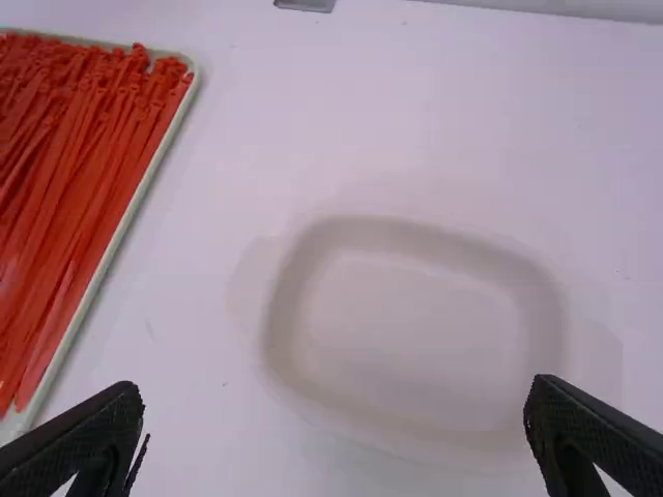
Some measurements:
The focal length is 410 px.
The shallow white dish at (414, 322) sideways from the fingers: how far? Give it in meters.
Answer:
Close to 0.056 meters to the right.
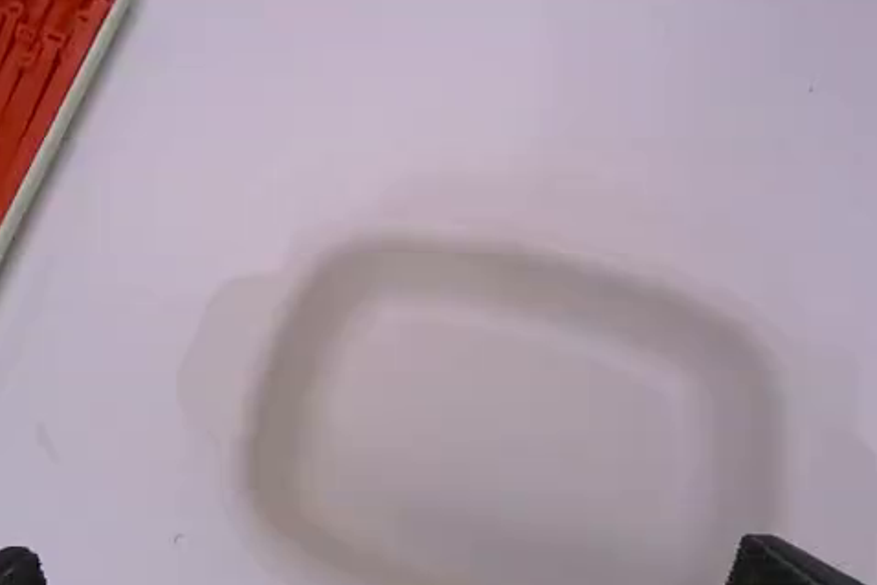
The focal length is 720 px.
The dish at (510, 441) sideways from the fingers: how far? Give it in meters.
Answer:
Close to 0.048 meters to the right.
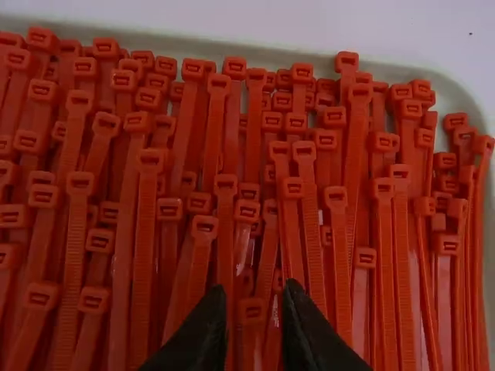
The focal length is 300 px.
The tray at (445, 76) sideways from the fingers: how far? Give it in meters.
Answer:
Close to 0.091 meters to the right.
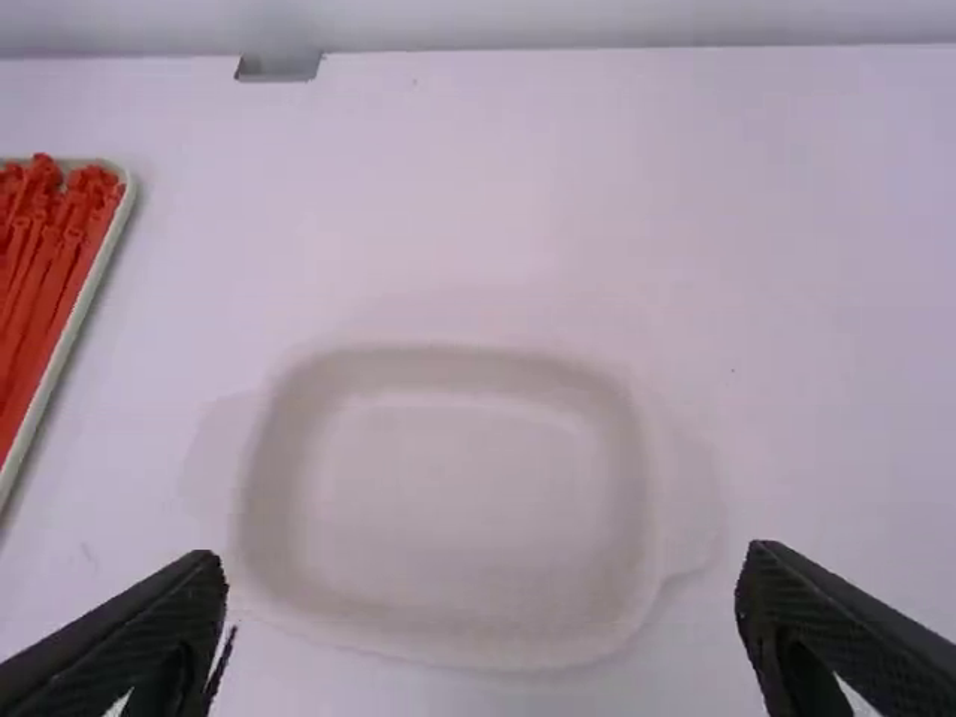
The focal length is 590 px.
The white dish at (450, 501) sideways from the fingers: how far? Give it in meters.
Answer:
Close to 0.016 meters to the left.
